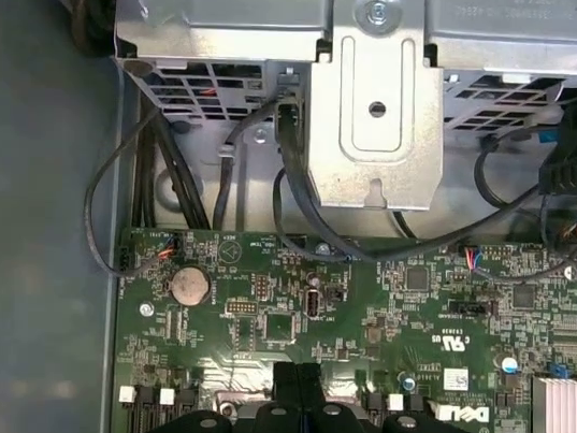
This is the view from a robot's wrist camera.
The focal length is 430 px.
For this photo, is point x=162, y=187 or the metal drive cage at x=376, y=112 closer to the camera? metal drive cage at x=376, y=112
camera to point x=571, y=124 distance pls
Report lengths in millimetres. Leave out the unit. 187
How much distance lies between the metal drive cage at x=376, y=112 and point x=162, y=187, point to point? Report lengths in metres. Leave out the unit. 0.139
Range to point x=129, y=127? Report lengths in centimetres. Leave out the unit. 23.0
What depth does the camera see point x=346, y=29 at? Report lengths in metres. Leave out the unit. 0.156
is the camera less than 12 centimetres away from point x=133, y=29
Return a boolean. false
